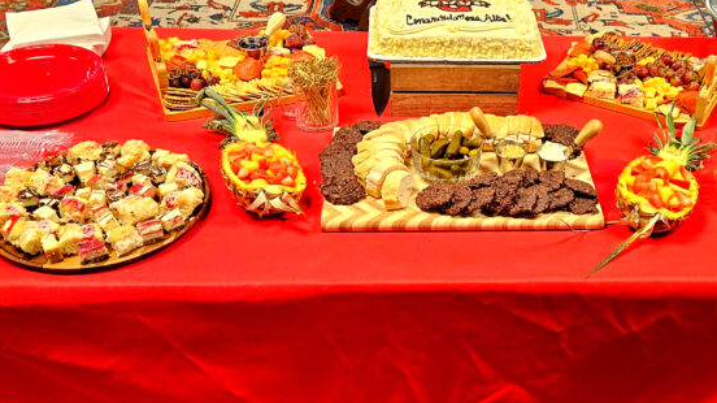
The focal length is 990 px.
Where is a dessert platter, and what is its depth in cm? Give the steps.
Position in the image: (460, 176)
Edge pixels: (322, 176), (591, 176)
Span in the image = 591 − 322 = 269 px
Physical span ≈ 45.4 cm
Depth = focal length × physical span ÷ span in the image = 990 × 45.4 ÷ 269 = 167.1 cm
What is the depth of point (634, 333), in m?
1.547
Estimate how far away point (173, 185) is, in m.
1.595
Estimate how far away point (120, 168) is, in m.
1.638
